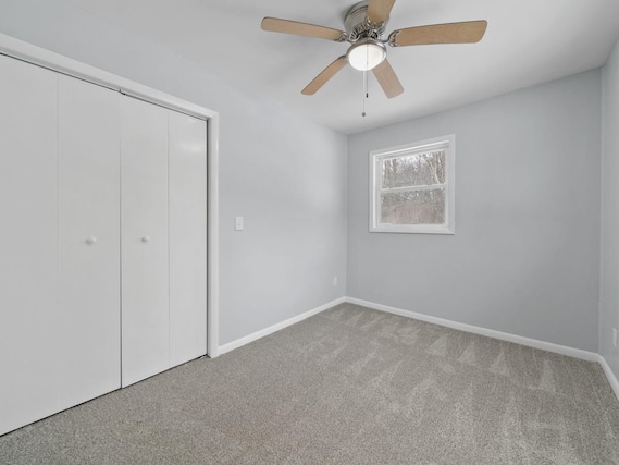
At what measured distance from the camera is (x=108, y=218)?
1730 mm

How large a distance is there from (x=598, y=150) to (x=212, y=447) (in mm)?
3376

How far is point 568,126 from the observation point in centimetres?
216

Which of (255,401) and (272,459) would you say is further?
(255,401)

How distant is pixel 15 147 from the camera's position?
141 cm

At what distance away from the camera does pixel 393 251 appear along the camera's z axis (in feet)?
10.8

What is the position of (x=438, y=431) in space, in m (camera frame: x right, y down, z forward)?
(0.71, 1.08, 1.41)

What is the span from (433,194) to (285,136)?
182cm

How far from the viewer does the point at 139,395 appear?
5.74ft

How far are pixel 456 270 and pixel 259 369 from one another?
2.20 metres

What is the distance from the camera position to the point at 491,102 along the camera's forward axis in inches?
100

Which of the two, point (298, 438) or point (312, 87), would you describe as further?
point (312, 87)

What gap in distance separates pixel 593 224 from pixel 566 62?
1.29 metres

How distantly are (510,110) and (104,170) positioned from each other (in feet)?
11.1

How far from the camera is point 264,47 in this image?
1891mm

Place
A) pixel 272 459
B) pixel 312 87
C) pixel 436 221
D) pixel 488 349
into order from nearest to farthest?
pixel 272 459, pixel 312 87, pixel 488 349, pixel 436 221

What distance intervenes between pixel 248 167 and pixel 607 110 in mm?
2891

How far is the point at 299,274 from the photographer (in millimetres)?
3104

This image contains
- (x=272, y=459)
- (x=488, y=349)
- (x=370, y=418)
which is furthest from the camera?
(x=488, y=349)

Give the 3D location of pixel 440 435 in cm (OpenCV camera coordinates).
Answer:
(70, 108, 139)

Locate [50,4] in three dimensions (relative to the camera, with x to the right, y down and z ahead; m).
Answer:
(-1.43, -1.26, 1.50)

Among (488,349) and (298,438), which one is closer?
(298,438)

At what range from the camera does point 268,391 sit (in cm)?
179
